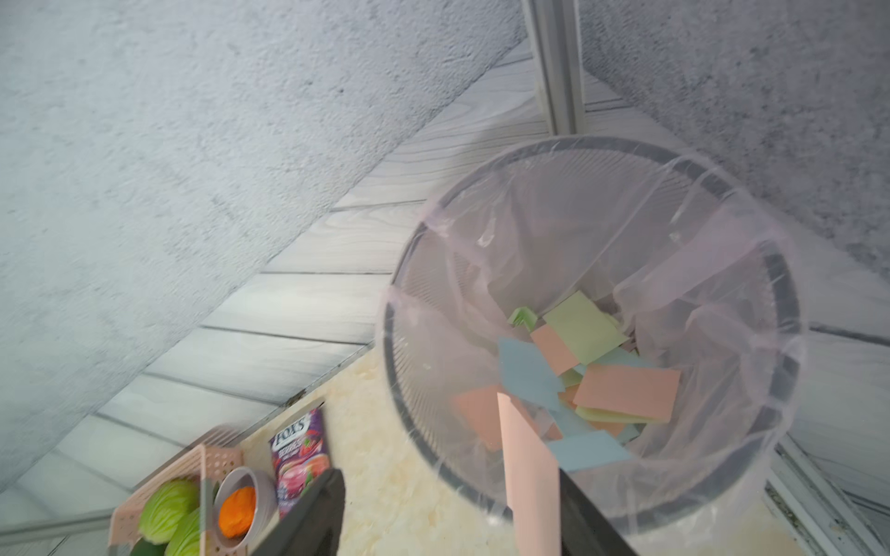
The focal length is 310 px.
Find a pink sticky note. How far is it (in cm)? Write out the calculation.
Position in the image: (619, 388)
Endpoints: (622, 412), (630, 367)
Size in the image = √((630 - 622)² + (412 - 367)²) = 46 px
Physical size ≈ 4.2 cm
Depth = focal length · physical size / size in the image = 310 · 4.2 / 46 = 28.3 cm
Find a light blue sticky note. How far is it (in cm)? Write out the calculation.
Position in the image: (517, 354)
Endpoints: (498, 360), (562, 384)
Size in the image = √((562 - 498)² + (384 - 360)²) = 68 px
Physical size ≈ 6.9 cm
Depth = focal length · physical size / size in the image = 310 · 6.9 / 68 = 31.5 cm
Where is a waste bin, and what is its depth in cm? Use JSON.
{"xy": [622, 221], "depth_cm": 23.8}
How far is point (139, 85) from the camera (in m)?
0.247
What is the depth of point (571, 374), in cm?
32.1
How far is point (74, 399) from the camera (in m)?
0.467
